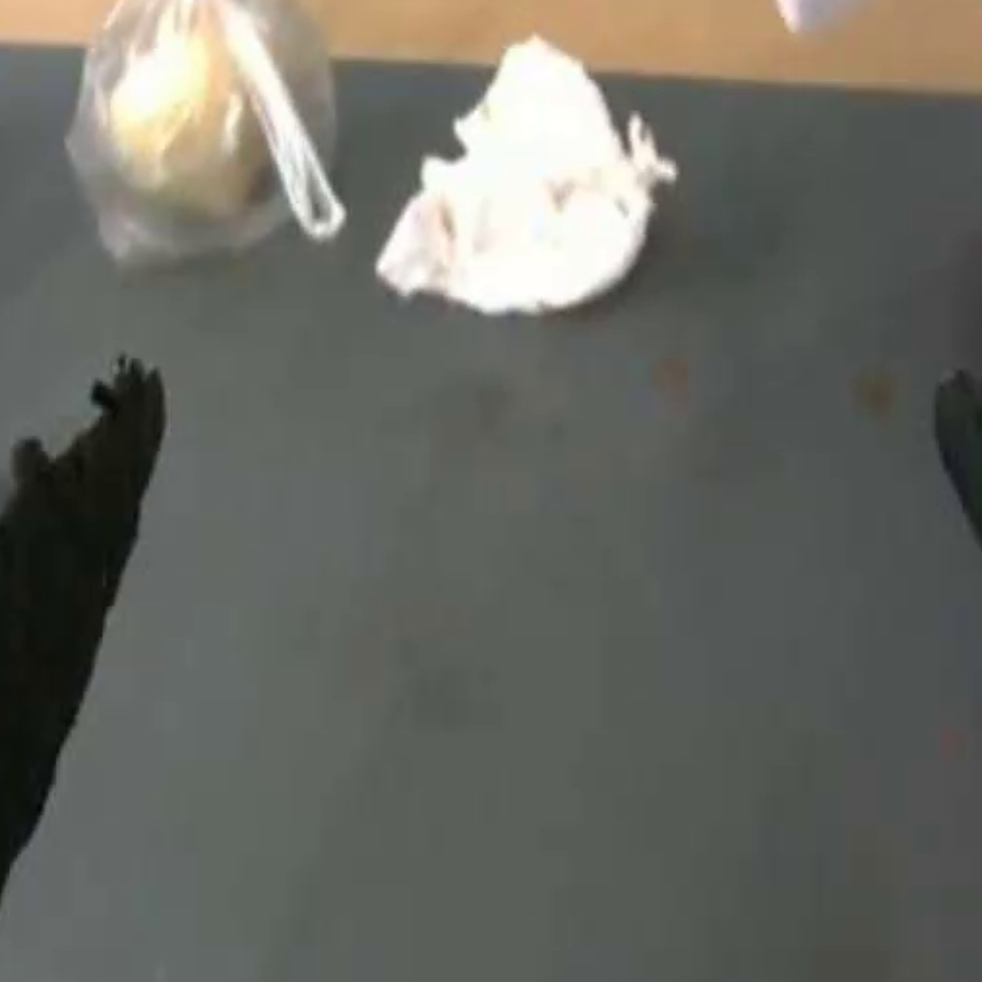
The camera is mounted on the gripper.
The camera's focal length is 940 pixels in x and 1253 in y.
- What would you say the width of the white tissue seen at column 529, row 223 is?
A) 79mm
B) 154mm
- A
